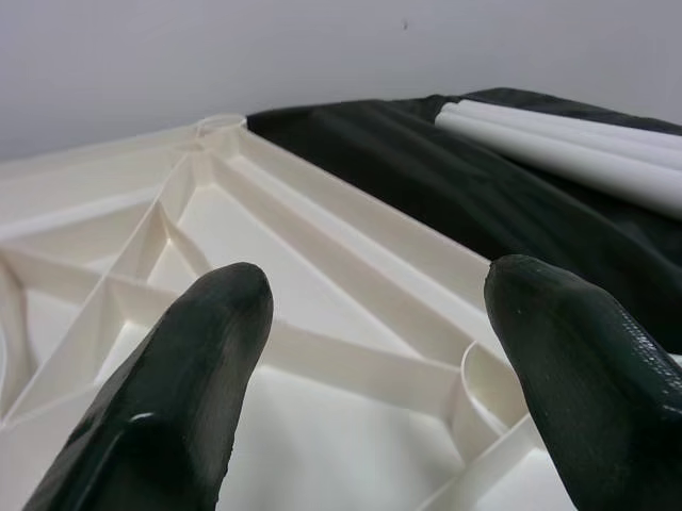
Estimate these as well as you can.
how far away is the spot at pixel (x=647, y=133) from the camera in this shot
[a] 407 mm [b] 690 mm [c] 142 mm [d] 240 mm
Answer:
[a]
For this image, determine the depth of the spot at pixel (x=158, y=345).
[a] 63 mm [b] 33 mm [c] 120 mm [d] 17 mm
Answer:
[a]
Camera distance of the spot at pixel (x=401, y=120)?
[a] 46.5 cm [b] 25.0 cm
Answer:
[a]
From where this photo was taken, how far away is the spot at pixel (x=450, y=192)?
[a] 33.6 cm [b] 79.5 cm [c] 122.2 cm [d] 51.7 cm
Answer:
[a]
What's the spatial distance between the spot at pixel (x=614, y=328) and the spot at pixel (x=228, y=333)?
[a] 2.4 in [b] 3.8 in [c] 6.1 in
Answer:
[a]
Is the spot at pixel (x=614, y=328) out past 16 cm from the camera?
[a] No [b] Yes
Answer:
[a]
